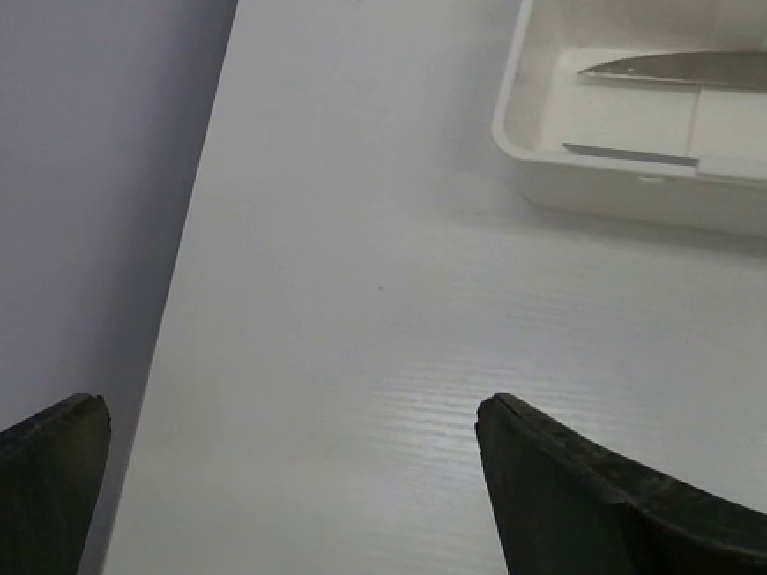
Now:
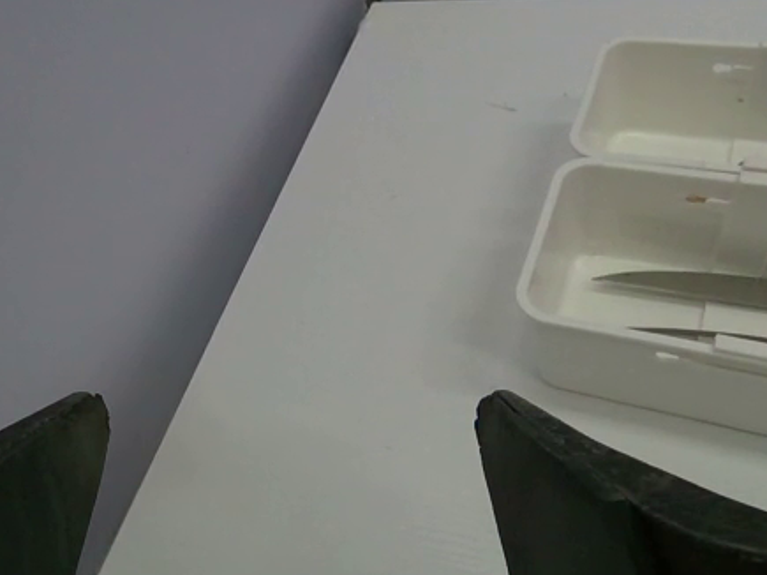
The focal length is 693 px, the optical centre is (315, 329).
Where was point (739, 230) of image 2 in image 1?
[740, 5]
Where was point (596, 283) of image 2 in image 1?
[582, 76]
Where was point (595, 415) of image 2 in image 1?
[582, 232]
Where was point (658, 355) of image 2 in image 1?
[642, 179]
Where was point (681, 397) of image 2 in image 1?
[668, 210]
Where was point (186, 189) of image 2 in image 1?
[129, 30]
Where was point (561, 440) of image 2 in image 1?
on the gripper
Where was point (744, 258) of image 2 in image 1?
[745, 34]
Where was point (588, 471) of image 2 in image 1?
on the gripper
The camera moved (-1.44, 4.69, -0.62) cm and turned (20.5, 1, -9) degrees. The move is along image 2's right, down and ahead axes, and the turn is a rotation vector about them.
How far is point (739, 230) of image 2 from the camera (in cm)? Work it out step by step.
Match in image 1: (740, 5)
Lens distortion: small
With the camera's turn undone = (740, 5) rotated by (-20.5, -1, 9) degrees = (715, 336)
Disparity in y = 336 − 230 = 106 px
Pixels from centre = 336 − 329 = 7 px
Depth = (focal length × move down − pixels from centre × move ahead) / disparity = (693 × 4.69 − 7 × (-0.62)) / 106 = (3250.17 − (-4.34)) / 106 = 3254.51 / 106 = 30.7 cm
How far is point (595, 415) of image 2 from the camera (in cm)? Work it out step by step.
Match in image 1: (582, 232)
Lens distortion: small
With the camera's turn undone = (582, 232) rotated by (-20.5, -1, 9) degrees = (567, 525)
Disparity in y = 525 − 415 = 110 px
Pixels from centre = 525 − 329 = 196 px
Depth = (focal length × move down − pixels from centre × move ahead) / disparity = (693 × 4.69 − 196 × (-0.62)) / 110 = (3250.17 − (-121.52)) / 110 = 3371.69 / 110 = 30.7 cm
